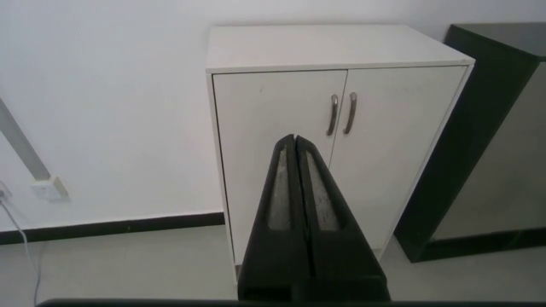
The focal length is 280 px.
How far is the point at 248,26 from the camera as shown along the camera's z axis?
630mm

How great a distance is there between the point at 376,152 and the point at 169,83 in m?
0.52

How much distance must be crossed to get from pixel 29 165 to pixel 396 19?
41.56 inches

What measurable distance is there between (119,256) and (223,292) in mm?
387

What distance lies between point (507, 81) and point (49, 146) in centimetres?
112.6

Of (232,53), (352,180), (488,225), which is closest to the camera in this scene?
(232,53)

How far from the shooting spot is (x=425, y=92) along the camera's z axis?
1.716 ft

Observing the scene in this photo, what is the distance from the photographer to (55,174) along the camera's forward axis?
2.700 ft

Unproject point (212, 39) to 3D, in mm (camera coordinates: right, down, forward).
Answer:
(-114, -225, 541)

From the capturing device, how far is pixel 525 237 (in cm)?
100.2

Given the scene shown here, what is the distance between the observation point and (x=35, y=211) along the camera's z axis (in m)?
0.90

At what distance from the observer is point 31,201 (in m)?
0.88

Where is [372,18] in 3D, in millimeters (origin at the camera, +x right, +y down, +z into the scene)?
(244, -335, 679)

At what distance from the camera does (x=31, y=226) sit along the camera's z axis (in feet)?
3.08

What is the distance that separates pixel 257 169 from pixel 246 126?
0.11 m

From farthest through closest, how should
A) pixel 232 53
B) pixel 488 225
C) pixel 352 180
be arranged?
pixel 488 225
pixel 352 180
pixel 232 53

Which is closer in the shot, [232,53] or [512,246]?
[232,53]

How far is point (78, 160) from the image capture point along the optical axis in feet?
2.64

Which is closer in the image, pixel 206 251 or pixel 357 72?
pixel 357 72

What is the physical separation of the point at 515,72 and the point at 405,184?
31.4 cm

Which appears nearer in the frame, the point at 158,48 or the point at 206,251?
the point at 158,48

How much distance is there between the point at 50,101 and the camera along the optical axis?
0.69 meters

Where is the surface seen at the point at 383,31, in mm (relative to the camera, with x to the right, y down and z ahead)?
(253, -282, 632)
